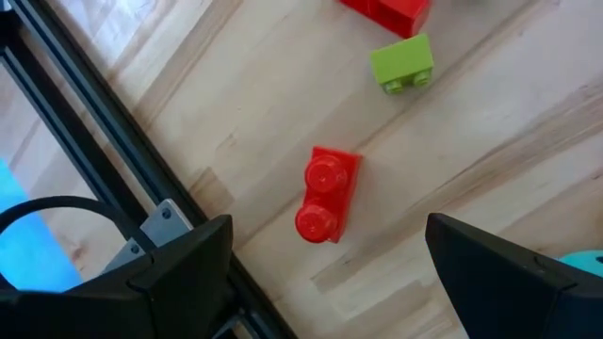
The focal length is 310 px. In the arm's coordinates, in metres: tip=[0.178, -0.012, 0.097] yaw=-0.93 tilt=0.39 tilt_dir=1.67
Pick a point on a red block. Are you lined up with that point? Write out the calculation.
Red block: pixel (328, 192)
Spot straight below the gripper: (372, 175)
Gap right in the picture ≈ -0.023 m
Gap up in the picture ≈ -0.006 m
Picture right, in the arm's axes = (cos(yaw), sin(yaw)) = (cos(-0.93), sin(-0.93)) = (0.598, -0.802)
Picture up, in the arm's axes = (-sin(yaw), cos(yaw)) = (0.802, 0.598)
Move = gap right × picture right + gap up × picture up = -0.023 × (0.598, -0.802) + (-0.006) × (0.802, 0.598) = (-0.019, 0.015) m
Target = tip + move = (0.178, -0.012) + (-0.019, 0.015) = (0.159, 0.003) m
Distance to move = √((-0.019)² + 0.015²) = 0.024 m
Lined up (within 0.02 m)? 0.024 ≥ 0.02, so no
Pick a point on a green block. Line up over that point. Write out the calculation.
Green block: pixel (403, 64)
Spot straight below the gripper: (372, 175)
Gap right in the picture ≈ 0.019 m
Gap up in the picture ≈ 0.069 m
Picture right, in the arm's axes = (cos(yaw), sin(yaw)) = (cos(-0.93), sin(-0.93)) = (0.598, -0.802)
Picture up, in the arm's axes = (-sin(yaw), cos(yaw)) = (0.802, 0.598)
Move = gap right × picture right + gap up × picture up = 0.019 × (0.598, -0.802) + 0.069 × (0.802, 0.598) = (0.067, 0.026) m
Target = tip + move = (0.178, -0.012) + (0.067, 0.026) = (0.245, 0.014) m
Distance to move = √(0.067² + 0.026²) = 0.072 m
Lined up before the move (within 0.02 m)? 0.072 ≥ 0.02, so no
